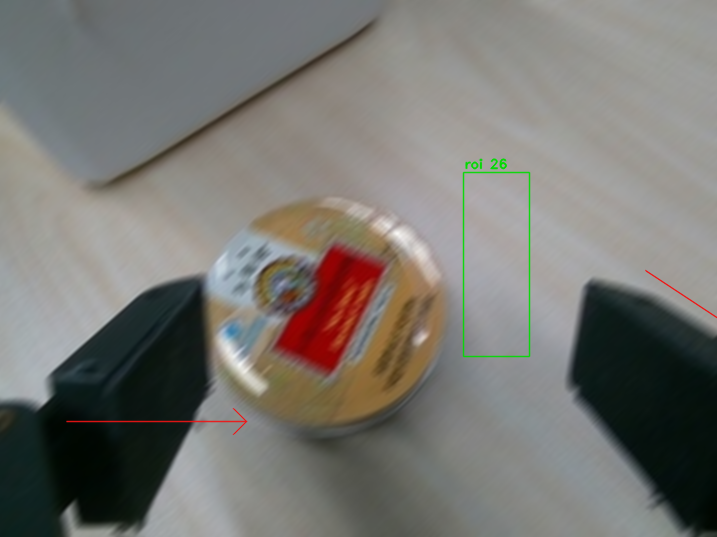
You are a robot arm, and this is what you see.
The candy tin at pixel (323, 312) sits 13.7 centimetres from the camera.
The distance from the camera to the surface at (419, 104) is 20.9 centimetres.
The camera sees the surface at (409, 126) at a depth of 20.4 centimetres.
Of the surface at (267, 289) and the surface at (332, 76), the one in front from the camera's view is the surface at (267, 289).
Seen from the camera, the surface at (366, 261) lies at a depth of 14.5 centimetres.
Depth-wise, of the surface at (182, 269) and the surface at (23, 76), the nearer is the surface at (23, 76).
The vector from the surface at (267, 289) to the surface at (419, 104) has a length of 11.6 centimetres.
